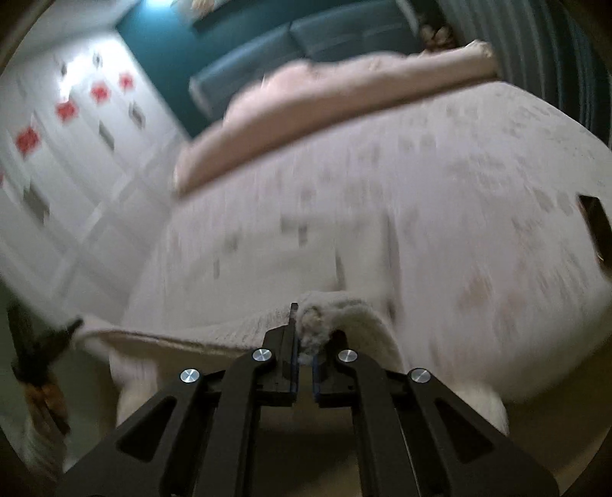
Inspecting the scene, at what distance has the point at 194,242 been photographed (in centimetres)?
66.9

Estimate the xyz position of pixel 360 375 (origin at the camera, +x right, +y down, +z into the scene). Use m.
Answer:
(0.018, 0.042, 0.069)

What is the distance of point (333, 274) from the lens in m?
0.37

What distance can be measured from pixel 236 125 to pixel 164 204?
1134mm

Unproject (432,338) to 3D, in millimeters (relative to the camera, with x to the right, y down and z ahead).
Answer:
(156, 110, 246)

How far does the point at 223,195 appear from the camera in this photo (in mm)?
802

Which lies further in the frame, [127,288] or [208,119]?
[208,119]

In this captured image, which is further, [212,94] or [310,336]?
[212,94]

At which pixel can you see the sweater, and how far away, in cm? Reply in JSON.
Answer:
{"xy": [267, 267], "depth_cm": 45.1}

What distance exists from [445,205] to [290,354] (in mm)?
392

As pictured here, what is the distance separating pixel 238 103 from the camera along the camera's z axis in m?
1.28

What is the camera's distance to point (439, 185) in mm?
392

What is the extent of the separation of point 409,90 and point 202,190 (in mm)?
978

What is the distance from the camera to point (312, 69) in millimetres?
1021

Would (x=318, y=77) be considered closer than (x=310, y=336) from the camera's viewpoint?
No

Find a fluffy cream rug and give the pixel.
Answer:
(482, 409)

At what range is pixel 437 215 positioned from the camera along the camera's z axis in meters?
0.35

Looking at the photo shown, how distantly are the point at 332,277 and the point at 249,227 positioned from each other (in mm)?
298

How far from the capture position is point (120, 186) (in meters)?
1.20
